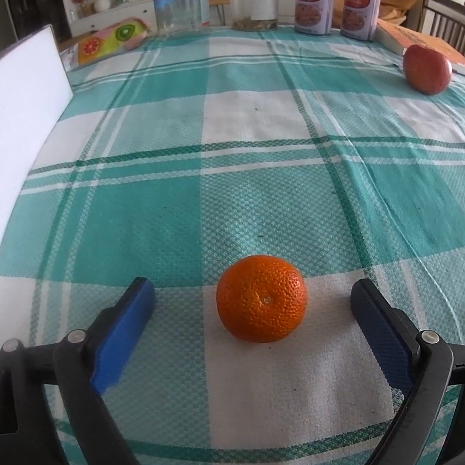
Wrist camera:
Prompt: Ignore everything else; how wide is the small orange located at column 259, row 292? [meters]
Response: 0.033 m

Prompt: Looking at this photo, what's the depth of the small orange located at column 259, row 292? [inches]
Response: 3.5 in

